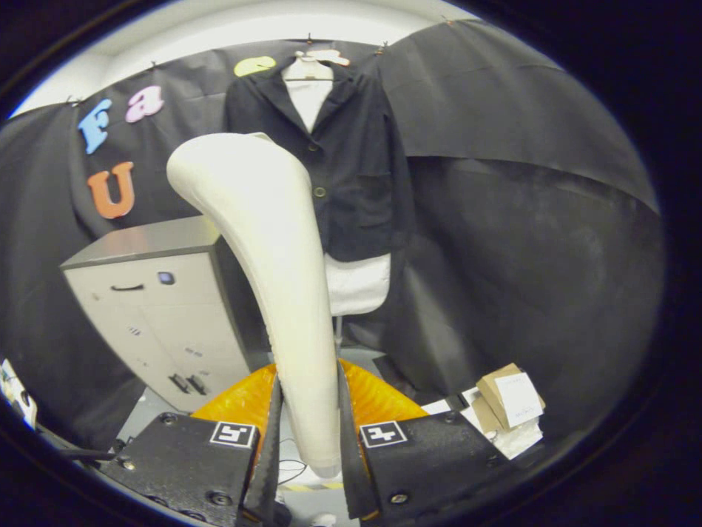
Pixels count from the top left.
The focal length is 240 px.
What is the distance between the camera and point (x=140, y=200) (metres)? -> 0.464m
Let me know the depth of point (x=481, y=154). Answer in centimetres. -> 34.7cm
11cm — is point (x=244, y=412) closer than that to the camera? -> yes
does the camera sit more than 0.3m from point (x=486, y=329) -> yes
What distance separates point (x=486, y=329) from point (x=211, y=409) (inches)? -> 21.8in
